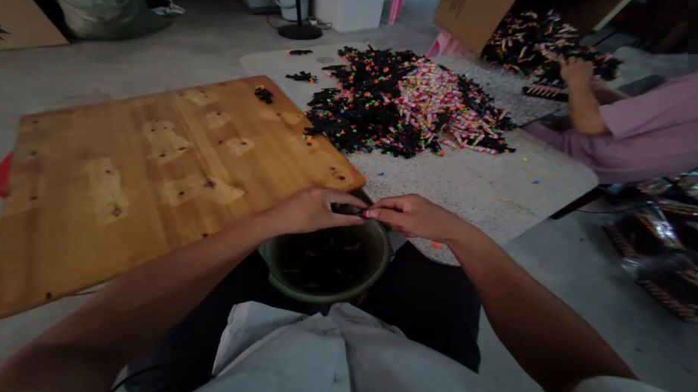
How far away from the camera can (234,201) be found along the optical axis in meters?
0.51

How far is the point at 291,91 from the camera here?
774mm

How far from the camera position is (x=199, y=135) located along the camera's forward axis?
0.61 m

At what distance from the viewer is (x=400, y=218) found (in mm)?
346

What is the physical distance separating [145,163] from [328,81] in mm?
660

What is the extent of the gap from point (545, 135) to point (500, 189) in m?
0.50

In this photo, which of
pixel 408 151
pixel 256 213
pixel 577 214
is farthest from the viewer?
pixel 577 214

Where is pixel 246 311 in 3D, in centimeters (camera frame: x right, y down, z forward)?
(-17.5, 25.8, 42.7)

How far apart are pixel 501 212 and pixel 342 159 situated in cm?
41.2

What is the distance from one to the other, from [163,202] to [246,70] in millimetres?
794

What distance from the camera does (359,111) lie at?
0.64m

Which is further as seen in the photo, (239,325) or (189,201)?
(189,201)

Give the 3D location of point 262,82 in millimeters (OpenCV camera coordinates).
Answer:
(-307, -534, 800)

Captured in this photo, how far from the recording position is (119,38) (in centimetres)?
162.1

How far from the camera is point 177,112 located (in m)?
0.66

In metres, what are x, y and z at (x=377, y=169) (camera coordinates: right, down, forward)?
(0.072, -0.092, 0.599)

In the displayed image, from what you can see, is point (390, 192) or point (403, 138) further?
point (403, 138)

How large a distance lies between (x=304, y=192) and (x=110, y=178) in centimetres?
50.8

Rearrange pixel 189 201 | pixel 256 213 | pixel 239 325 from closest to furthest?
pixel 256 213
pixel 239 325
pixel 189 201

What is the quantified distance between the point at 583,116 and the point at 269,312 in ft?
3.43

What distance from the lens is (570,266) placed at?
3.811 ft

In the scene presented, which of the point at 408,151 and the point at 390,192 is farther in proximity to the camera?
the point at 408,151

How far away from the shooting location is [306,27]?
1.90 meters
